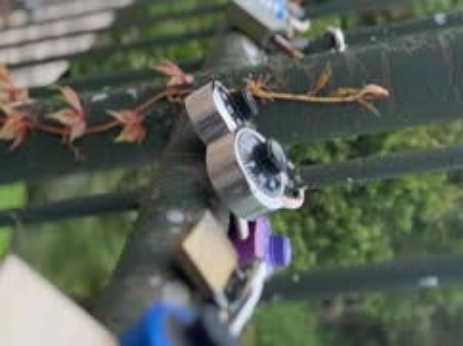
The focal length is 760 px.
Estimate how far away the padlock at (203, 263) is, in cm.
48.1
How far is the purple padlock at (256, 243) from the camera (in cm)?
58.0
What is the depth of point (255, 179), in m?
0.550
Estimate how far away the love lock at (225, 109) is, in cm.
56.9
